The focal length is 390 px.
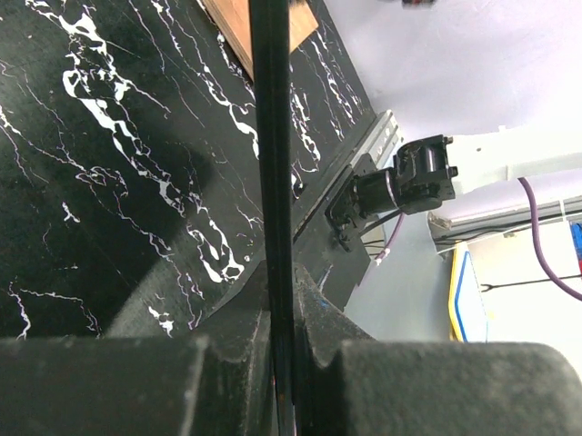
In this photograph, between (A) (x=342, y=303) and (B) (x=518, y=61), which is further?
(B) (x=518, y=61)

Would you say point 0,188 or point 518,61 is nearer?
point 0,188

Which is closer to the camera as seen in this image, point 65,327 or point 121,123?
point 65,327

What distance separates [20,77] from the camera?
0.834 feet

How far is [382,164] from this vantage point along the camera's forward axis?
72.2 cm

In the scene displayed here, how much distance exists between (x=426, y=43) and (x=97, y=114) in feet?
2.02

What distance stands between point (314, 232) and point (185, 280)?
0.21 meters

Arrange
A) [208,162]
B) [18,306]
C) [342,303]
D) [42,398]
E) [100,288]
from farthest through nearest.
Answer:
[342,303] → [208,162] → [100,288] → [18,306] → [42,398]

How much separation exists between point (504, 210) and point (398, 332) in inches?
15.35

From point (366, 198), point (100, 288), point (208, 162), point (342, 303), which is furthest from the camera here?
point (366, 198)

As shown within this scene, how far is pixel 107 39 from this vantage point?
314 mm

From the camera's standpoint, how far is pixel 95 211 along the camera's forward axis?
275mm

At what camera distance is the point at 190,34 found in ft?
1.29

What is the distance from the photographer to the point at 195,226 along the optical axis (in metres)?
0.34

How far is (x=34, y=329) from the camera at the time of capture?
22.8 centimetres

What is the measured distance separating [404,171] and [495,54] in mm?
343

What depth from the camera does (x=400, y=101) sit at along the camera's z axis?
78.3 cm

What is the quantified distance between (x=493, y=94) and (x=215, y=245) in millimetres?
615

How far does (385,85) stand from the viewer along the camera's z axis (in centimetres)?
77.7

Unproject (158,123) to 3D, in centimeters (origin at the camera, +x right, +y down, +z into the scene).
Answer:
(-11.4, -8.2, 33.7)

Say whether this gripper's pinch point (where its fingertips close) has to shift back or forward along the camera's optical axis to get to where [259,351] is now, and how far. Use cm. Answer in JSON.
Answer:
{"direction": "back", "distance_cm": 8.0}

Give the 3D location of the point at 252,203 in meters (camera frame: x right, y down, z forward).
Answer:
(-0.040, -0.016, 0.412)

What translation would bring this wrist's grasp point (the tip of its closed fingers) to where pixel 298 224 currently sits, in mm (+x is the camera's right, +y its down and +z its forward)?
(13, -11, 322)

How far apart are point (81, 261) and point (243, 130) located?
0.23 m

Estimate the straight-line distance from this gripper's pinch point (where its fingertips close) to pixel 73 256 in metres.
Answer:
0.18

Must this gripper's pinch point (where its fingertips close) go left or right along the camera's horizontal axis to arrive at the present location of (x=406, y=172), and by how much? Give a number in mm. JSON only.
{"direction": "right", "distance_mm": 152}

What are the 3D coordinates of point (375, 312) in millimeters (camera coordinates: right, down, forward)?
(123, 137, 573)
